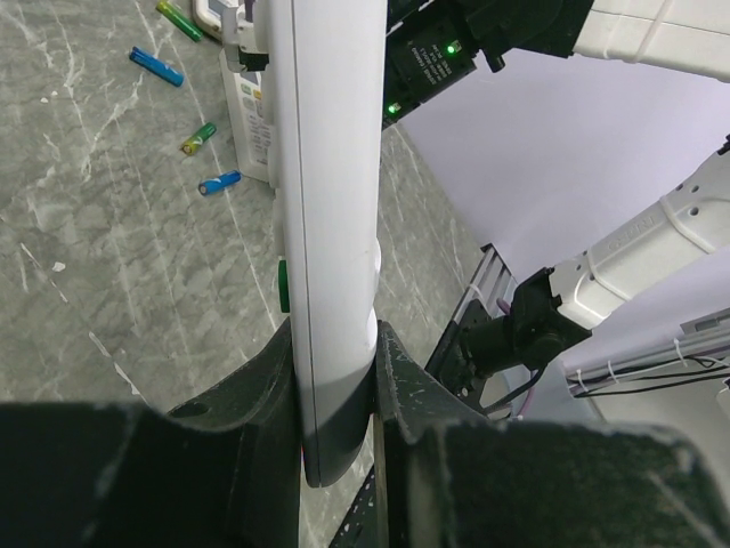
Where along the depth axis is the remote at (325, 228), counting from the camera?
=> 0.079 metres.
Calculate the distance from the remote at (325, 228) to the spot at pixel (550, 83).
=> 0.709 metres.
Quick sanity check: the spot at pixel (196, 363) more than 0.7 metres out from the camera? Return a boolean.
=> False
